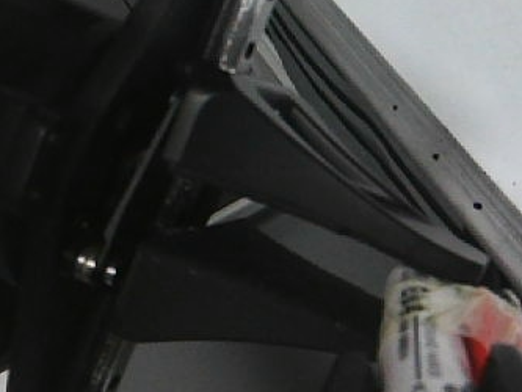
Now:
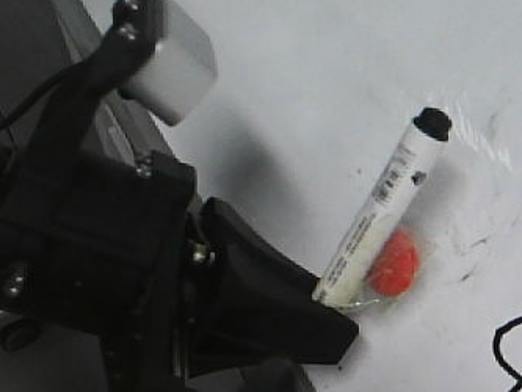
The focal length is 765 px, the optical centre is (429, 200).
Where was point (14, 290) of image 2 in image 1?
moved
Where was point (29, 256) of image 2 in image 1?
moved
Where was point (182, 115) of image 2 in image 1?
moved
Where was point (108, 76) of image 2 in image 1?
moved
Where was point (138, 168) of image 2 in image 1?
moved
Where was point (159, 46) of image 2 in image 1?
moved
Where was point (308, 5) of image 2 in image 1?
out of view
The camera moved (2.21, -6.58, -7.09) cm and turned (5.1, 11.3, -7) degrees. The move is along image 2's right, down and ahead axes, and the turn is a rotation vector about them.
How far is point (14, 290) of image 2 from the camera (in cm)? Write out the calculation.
Same point in image 1: it moved, so can't triangulate
Depth by eye: about 24.9 cm
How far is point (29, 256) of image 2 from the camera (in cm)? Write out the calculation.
Same point in image 1: it moved, so can't triangulate
Depth by eye: about 24.5 cm
